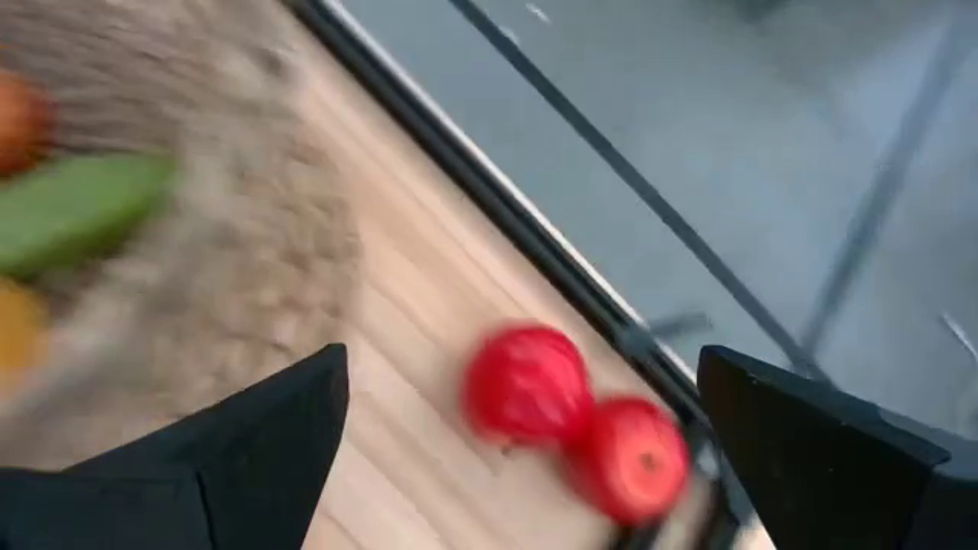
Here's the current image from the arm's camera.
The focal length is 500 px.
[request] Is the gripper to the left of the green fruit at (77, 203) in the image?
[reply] nope
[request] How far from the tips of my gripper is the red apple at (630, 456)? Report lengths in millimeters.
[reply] 220
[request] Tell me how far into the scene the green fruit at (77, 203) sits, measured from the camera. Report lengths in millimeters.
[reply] 250
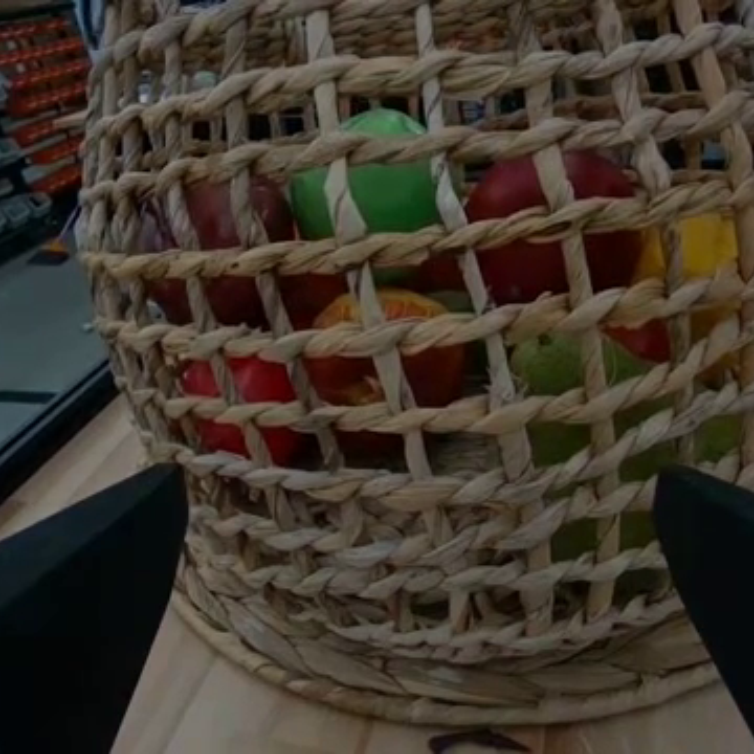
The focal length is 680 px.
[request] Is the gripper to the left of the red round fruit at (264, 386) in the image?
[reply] nope
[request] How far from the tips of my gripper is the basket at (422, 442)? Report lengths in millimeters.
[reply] 77
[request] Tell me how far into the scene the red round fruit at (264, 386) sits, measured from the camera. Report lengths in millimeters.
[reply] 205
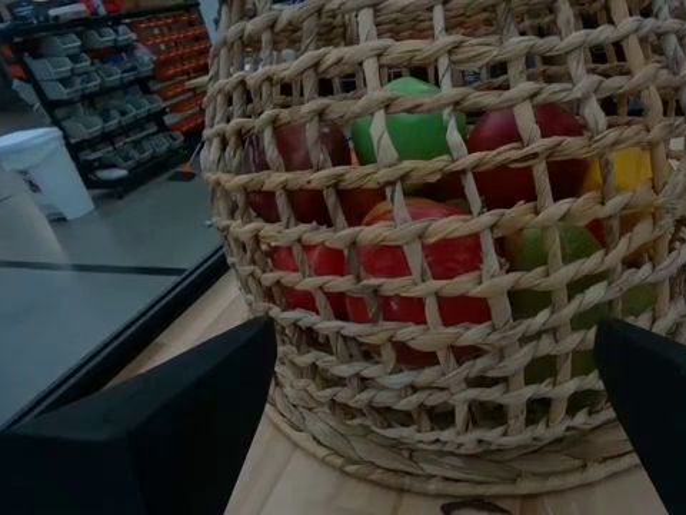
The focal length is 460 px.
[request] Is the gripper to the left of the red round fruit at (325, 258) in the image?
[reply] nope
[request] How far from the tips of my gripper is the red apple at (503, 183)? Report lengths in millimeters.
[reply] 89
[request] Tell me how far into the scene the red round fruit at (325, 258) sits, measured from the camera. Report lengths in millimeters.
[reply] 205
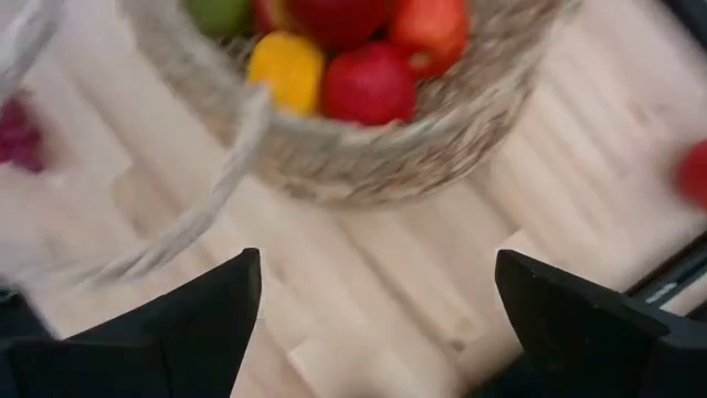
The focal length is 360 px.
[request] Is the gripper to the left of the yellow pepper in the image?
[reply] nope
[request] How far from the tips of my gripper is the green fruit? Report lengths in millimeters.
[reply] 305
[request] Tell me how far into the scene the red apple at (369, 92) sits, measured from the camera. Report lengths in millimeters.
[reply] 277
